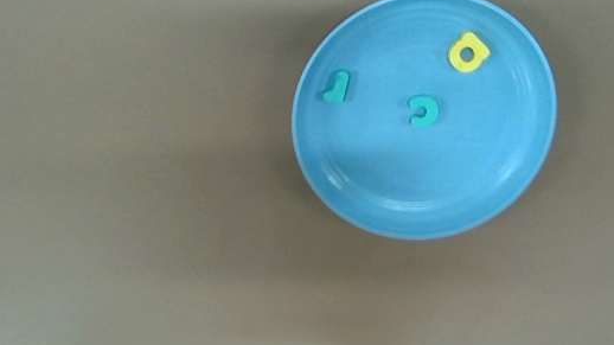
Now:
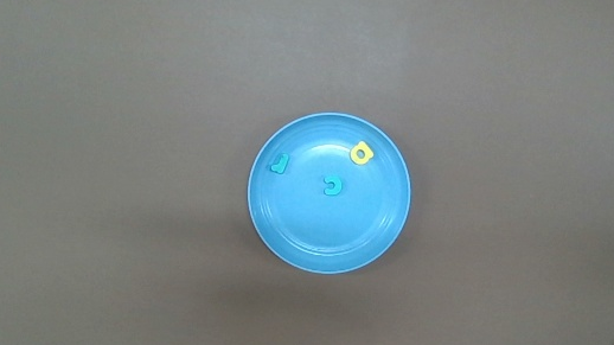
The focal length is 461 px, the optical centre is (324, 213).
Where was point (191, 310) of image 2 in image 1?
[250, 284]
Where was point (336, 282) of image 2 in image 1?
[436, 240]
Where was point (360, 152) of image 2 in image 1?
[467, 51]
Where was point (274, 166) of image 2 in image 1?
[328, 94]
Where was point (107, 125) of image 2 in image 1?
[76, 64]
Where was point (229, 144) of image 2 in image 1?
[254, 66]
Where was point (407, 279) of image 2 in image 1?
[542, 228]
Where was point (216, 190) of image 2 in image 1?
[249, 137]
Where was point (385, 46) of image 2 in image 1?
out of view
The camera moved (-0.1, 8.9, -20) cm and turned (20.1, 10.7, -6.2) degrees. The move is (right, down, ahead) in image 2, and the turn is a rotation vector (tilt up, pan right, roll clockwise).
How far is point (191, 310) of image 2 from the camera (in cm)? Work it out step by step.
Same point in image 1: (250, 284)
Lens distortion: small
With the camera's turn undone = (250, 284) rotated by (-20.1, -10.7, 6.2) degrees = (122, 461)
Shift in y = 461 - 310 = 151 px
Pixels from centre = 461 - 213 = 248 px
Depth = (focal length * move down - pixels from centre * move ahead) / shift = (461 * 8.9 - 248 * (-20)) / 151 = (4102.9 - (-4960)) / 151 = 9062.9 / 151 = 60.0 cm
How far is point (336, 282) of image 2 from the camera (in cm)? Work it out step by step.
Same point in image 1: (436, 240)
Lens distortion: small
With the camera's turn undone = (436, 240) rotated by (-20.1, -10.7, 6.2) degrees = (340, 418)
Shift in y = 418 - 282 = 136 px
Pixels from centre = 418 - 213 = 205 px
Depth = (focal length * move down - pixels from centre * move ahead) / shift = (461 * 8.9 - 205 * (-20)) / 136 = (4102.9 - (-4100)) / 136 = 8202.9 / 136 = 60.3 cm
